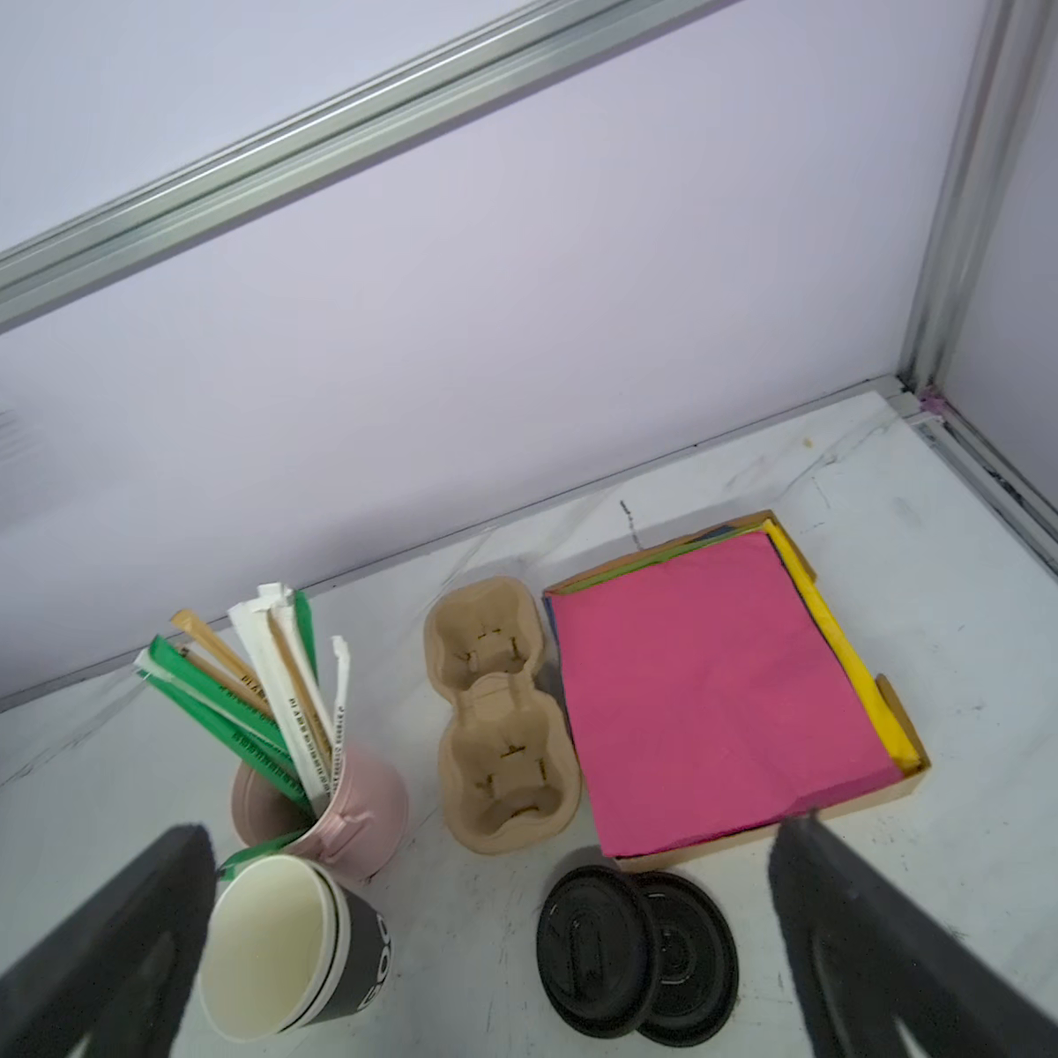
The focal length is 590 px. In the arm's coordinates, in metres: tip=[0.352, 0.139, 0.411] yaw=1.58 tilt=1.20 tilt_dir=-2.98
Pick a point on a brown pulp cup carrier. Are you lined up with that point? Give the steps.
Brown pulp cup carrier: pixel (501, 724)
Spot straight below the gripper: (697, 1010)
Offset right in the picture ≈ -0.114 m
Offset up in the picture ≈ 0.170 m
Picture right, in the arm's axes = (cos(yaw), sin(yaw)) = (cos(1.58), sin(1.58)) = (-0.009, 1.000)
Picture up, in the arm's axes = (-sin(yaw), cos(yaw)) = (-1.000, -0.009)
Move = offset right · picture right + offset up · picture up = -0.114 · (-0.009, 1.000) + 0.170 · (-1.000, -0.009) = (-0.169, -0.116) m
Goal = tip + move = (0.352, 0.139) + (-0.169, -0.116) = (0.183, 0.023) m
Distance to move = √((-0.169)² + (-0.116)²) = 0.205 m
Lined up (within 0.02 m)? 0.205 ≥ 0.02, so no
